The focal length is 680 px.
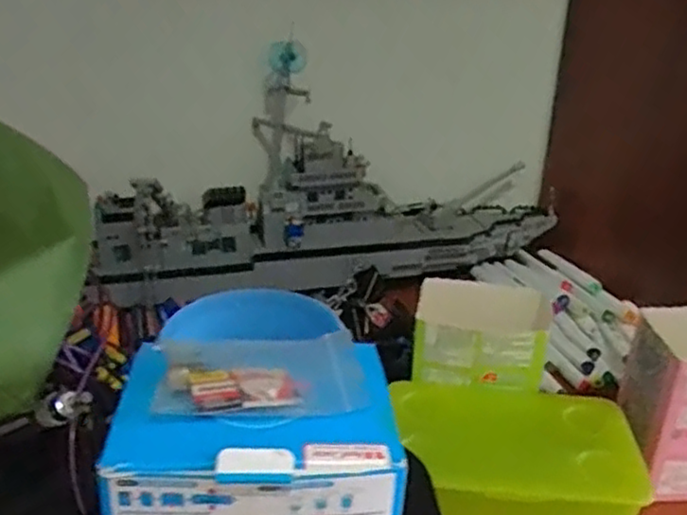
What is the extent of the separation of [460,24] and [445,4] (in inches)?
1.18

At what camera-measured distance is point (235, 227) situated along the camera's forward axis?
764 mm

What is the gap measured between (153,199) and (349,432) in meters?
0.425

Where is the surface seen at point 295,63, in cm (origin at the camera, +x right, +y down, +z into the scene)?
(-5.0, -20.1, 70.7)

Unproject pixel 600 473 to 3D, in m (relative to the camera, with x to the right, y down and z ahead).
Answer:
(0.162, 0.137, 0.431)

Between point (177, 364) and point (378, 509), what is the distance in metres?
0.119

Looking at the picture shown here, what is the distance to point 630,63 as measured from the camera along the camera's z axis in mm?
768

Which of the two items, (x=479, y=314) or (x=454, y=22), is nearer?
(x=479, y=314)

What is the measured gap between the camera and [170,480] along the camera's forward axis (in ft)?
0.941

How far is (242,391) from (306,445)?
45mm

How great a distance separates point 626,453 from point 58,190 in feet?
1.338

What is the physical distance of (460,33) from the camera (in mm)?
766

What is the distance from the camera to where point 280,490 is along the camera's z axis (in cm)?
29.1

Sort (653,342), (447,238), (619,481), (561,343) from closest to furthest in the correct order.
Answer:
1. (619,481)
2. (653,342)
3. (561,343)
4. (447,238)

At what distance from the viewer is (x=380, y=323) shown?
0.700 meters

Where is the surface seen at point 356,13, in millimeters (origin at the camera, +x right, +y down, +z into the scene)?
(13, -250, 698)

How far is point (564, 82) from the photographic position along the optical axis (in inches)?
33.21

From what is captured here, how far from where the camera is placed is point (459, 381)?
51.3cm

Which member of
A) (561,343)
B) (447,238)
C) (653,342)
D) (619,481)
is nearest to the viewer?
(619,481)

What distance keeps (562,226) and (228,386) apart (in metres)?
0.662

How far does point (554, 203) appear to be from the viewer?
34.71 inches

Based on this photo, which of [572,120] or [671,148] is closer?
[671,148]

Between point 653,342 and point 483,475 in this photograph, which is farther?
point 653,342
